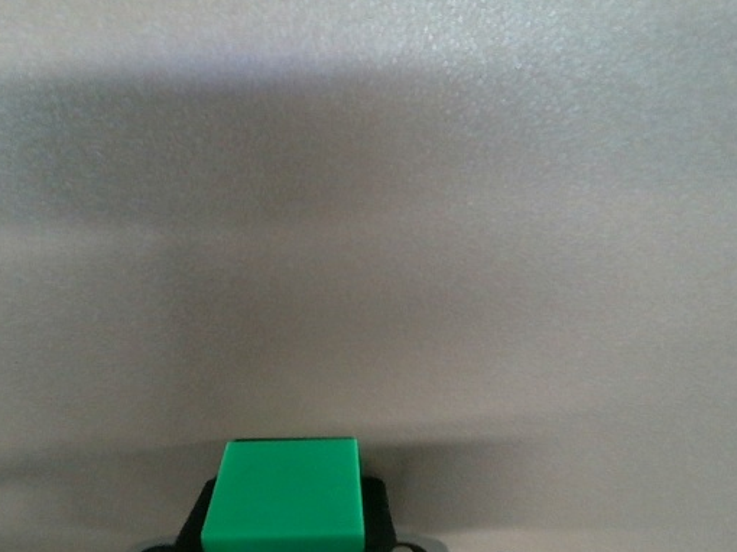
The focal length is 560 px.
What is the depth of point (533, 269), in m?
0.125
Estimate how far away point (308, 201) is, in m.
0.121
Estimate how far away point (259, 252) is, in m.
0.125
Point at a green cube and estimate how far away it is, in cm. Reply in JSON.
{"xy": [285, 519], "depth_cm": 12.1}
